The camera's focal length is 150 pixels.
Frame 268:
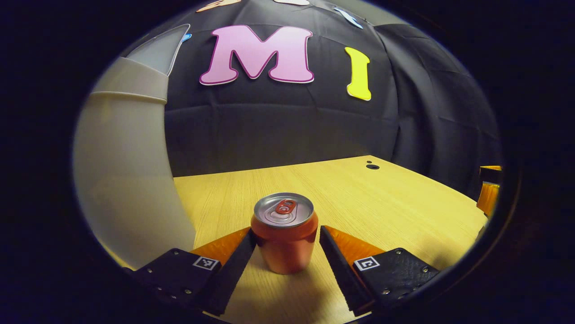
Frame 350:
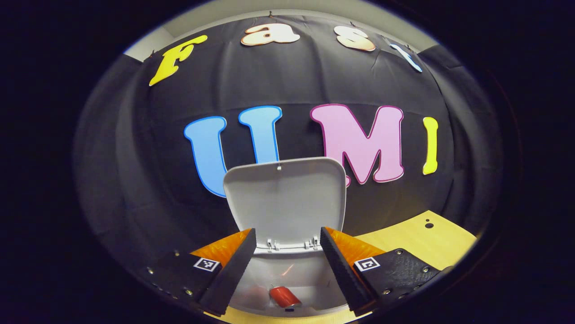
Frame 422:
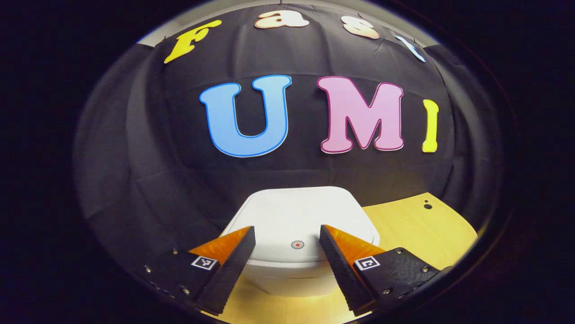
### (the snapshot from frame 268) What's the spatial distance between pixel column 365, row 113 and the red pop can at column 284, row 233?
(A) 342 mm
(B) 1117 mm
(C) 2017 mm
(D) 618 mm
(D) 618 mm

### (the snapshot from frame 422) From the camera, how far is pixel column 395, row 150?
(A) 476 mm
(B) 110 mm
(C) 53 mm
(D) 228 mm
(A) 476 mm

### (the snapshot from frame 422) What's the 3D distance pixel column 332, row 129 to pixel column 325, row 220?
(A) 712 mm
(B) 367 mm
(B) 367 mm

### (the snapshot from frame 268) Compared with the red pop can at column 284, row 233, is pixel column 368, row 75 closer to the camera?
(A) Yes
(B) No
(B) No

